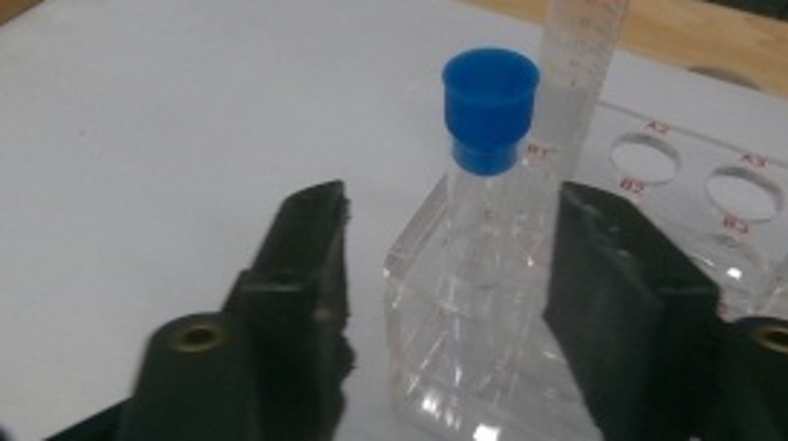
From the image, the width of the blue cap at (x=489, y=76) is estimated at 1.5cm.
The physical length of the blue cap at (x=489, y=76) comes to roughly 2.2cm.
The picture puts the blue cap at (x=489, y=76) at a depth of 10.7cm.
